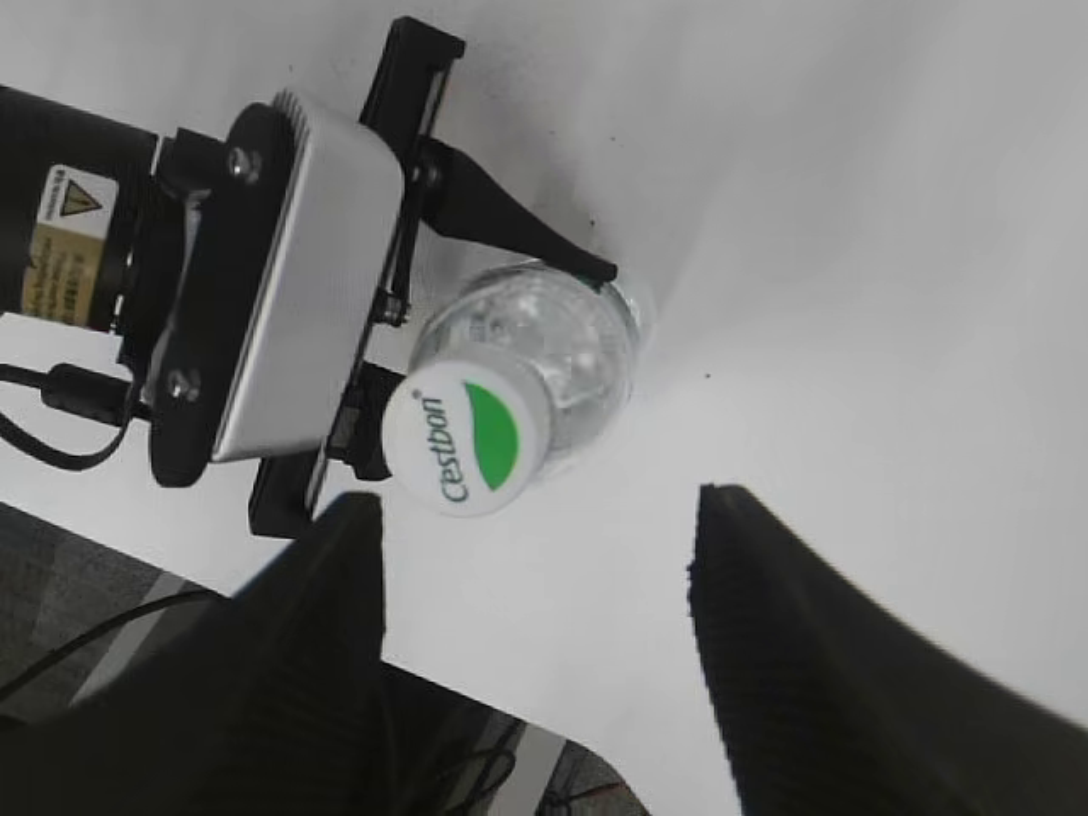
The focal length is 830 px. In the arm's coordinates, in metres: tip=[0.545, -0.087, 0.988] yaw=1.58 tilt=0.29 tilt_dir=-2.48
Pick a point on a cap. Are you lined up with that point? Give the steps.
Cap: at (466, 437)
Where the gripper would land: (607, 386)
Gap right in the image ≈ -0.020 m
Gap up in the image ≈ 0.007 m (measured parallel to the ground, though from here the point appears below the landing spot)
Image right, in the arm's axes = (cos(yaw), sin(yaw)) = (cos(1.58), sin(1.58)) = (-0.009, 1.000)
Image up, in the arm's axes = (-sin(yaw), cos(yaw)) = (-1.000, -0.009)
Move = gap right × image right + gap up × image up = -0.020 × (-0.009, 1.000) + 0.007 × (-1.000, -0.009) = (-0.007, -0.020) m
New position = tip + move = (0.545, -0.087) + (-0.007, -0.020) = (0.538, -0.107) m
Length of the move = √((-0.007)² + (-0.020)²) = 0.021 m
Lined up (within 0.02 m)? 0.021 ≥ 0.02, so no
